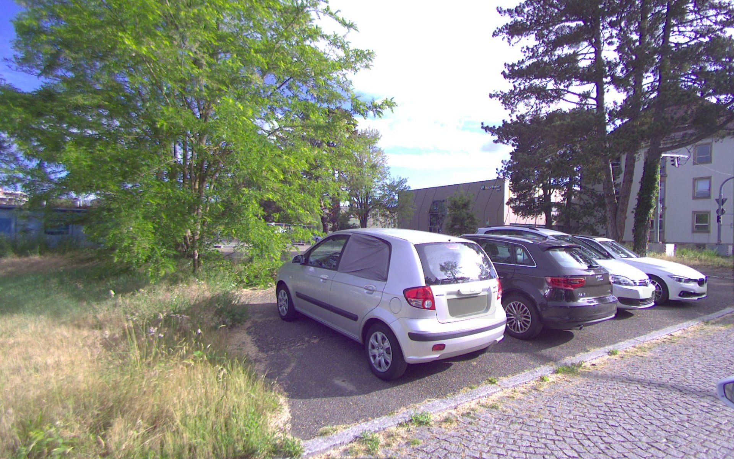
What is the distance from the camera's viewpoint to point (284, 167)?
6.69 m

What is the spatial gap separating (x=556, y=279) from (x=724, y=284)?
10.8 m

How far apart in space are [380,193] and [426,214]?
28.7 meters

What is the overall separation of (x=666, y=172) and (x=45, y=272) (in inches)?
2097

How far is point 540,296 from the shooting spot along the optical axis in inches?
205

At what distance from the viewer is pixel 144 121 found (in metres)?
6.98

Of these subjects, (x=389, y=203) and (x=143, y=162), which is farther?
(x=389, y=203)

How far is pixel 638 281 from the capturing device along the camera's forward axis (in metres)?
7.33

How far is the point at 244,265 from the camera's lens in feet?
28.4

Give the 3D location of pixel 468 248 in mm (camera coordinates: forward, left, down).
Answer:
(4459, -1172, 183)

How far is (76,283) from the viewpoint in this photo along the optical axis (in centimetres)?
684

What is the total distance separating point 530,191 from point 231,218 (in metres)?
48.4

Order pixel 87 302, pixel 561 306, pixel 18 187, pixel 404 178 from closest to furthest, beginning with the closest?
pixel 561 306 < pixel 18 187 < pixel 87 302 < pixel 404 178

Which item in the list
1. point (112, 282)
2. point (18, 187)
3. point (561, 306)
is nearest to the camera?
point (561, 306)

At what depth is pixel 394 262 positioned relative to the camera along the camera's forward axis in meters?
3.90

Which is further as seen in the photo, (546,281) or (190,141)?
(190,141)

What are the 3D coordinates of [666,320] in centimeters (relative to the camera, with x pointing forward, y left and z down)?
(702, -553, 158)

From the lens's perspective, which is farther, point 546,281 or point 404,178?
point 404,178

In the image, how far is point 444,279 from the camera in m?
3.96

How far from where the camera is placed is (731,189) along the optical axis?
3778 cm

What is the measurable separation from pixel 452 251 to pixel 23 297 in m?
6.82

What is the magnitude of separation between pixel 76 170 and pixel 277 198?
338 centimetres

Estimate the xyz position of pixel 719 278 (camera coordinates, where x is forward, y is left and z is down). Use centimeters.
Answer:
(1312, -1220, 154)
